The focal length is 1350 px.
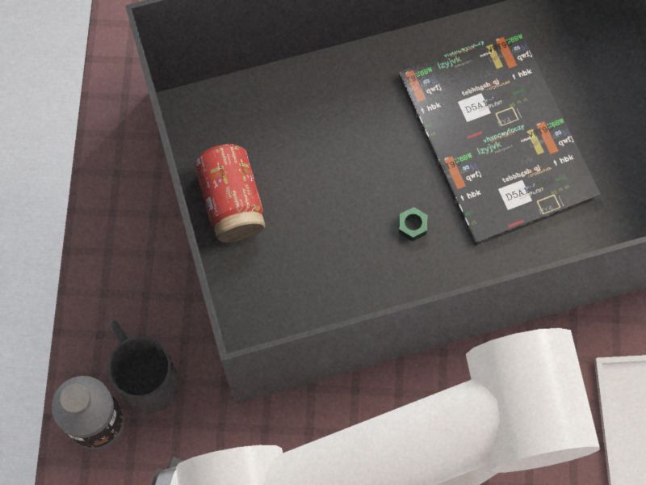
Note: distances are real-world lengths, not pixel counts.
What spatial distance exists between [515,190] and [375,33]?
26.4cm

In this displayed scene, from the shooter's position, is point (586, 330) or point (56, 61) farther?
point (56, 61)

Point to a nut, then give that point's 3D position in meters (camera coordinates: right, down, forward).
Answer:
(417, 216), at (0.110, -0.031, 1.571)

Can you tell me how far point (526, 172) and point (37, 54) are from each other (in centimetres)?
120.8

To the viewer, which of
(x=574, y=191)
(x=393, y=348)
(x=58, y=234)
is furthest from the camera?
(x=58, y=234)

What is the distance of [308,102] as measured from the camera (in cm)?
162.8

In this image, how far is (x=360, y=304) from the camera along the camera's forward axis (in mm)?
1551

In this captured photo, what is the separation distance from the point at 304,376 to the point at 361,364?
69 millimetres

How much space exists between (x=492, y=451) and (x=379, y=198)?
2.065 ft

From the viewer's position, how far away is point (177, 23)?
148.4cm

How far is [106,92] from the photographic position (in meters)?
1.636

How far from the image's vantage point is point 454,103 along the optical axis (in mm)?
1611

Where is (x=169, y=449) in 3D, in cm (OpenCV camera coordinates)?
(-17.2, 23.1, 150.4)

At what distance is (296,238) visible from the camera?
1575 millimetres

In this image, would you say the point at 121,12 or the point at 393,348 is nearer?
the point at 393,348

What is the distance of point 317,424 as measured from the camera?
1512 mm

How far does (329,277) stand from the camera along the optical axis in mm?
1561

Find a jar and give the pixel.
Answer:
(229,192)

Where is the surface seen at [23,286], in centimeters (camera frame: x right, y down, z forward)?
(-52.3, 7.7, 234.6)
